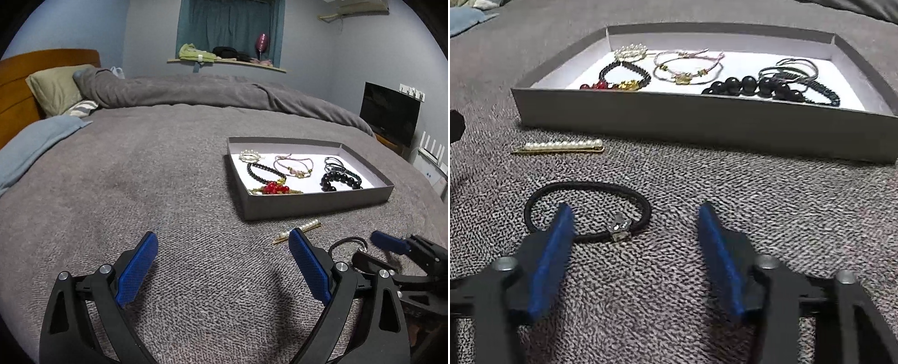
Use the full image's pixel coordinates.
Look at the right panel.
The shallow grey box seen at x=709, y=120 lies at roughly 6 in from the camera.
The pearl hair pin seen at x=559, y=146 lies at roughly 7 in from the camera.
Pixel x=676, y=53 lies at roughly 11 in from the camera.
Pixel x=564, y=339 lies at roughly 4 in from the camera.
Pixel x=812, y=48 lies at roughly 11 in from the camera.
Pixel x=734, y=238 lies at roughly 4 in from the camera.
